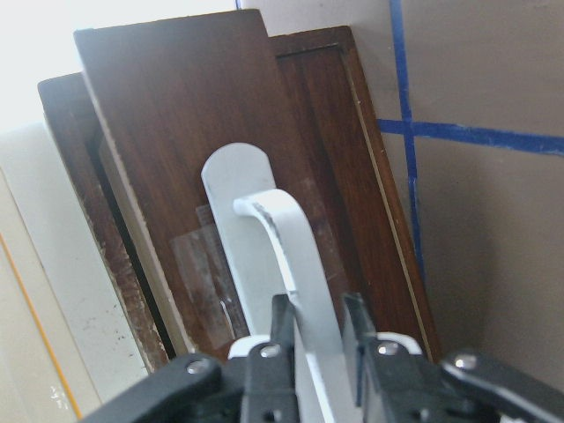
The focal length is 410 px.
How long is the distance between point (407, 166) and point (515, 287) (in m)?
0.10

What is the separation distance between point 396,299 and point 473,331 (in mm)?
58

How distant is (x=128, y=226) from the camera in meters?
0.25

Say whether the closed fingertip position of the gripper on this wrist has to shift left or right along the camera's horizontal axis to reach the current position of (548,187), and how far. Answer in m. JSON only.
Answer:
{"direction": "right", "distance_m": 0.118}

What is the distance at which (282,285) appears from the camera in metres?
0.17

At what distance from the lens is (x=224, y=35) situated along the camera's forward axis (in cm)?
16.7

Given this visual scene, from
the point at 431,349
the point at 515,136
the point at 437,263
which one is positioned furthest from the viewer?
the point at 431,349

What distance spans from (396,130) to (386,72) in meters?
0.04

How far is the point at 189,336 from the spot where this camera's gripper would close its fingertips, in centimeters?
5.7

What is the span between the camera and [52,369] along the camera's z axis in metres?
0.25

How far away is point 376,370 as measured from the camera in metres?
0.10

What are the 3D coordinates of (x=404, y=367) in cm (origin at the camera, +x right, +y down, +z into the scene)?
(2.8, 3.8, 10.0)

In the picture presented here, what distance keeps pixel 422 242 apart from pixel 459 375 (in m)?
0.22

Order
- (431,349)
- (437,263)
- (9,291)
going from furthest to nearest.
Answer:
(431,349) > (437,263) > (9,291)

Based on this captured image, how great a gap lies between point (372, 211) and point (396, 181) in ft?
0.10

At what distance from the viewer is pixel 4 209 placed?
234 millimetres

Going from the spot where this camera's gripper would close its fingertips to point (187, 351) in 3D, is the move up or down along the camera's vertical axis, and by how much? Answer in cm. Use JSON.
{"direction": "down", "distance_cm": 2.1}

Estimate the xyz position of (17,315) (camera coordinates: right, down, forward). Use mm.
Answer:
(-159, 62, 241)

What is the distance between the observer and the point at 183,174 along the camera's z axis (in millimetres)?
164

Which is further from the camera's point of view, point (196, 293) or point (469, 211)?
point (469, 211)

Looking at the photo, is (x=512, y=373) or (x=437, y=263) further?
(x=437, y=263)

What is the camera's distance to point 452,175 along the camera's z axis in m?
0.26

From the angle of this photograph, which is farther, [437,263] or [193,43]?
[437,263]

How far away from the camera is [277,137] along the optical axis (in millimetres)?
182

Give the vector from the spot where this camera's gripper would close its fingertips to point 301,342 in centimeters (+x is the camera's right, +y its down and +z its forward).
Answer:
(-0.7, 0.9, -1.2)

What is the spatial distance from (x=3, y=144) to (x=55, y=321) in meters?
0.11

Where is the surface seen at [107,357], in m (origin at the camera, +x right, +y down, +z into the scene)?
(-0.112, 0.091, 0.254)
